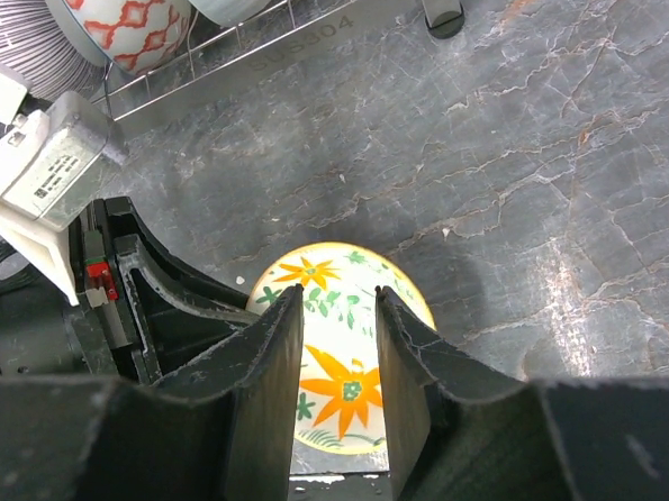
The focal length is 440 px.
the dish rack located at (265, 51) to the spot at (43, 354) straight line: 7.2 in.
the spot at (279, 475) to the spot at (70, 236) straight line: 6.3 in.
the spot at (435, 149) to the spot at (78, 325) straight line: 8.5 in.
